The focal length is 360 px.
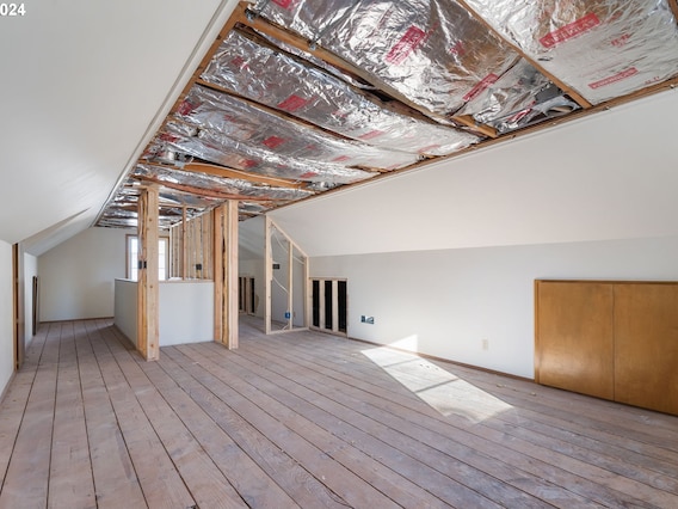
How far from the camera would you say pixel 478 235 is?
154 inches

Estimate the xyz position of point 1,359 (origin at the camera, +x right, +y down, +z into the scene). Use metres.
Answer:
(-3.02, 0.94, 3.35)

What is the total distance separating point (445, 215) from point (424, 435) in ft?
7.39

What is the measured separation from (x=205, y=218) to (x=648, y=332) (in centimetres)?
600

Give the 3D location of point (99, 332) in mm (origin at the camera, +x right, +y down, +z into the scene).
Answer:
(-4325, 1417, 6690)

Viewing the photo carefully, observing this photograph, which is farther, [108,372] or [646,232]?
[108,372]

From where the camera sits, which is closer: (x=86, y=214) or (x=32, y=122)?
(x=32, y=122)

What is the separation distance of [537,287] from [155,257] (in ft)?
15.1

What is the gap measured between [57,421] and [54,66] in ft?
9.31

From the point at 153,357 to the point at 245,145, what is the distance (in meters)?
3.17

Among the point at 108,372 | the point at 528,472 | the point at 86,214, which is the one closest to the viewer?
the point at 528,472

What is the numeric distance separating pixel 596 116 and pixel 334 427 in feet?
9.19

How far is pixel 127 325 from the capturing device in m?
6.12

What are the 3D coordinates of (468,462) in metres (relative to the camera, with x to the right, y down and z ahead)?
(0.80, 1.28, 2.17)

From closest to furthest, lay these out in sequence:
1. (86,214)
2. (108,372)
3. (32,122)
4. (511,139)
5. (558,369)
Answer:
(32,122)
(511,139)
(558,369)
(108,372)
(86,214)

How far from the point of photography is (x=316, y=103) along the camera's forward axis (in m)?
2.24

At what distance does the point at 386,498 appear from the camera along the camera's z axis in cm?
186

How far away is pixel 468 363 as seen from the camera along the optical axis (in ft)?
13.7

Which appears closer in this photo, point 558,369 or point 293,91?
point 293,91

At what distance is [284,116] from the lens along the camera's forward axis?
2.48 metres

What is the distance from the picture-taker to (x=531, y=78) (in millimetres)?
1991

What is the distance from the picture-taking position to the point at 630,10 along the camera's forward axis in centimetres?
144

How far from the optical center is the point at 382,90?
2.10 meters
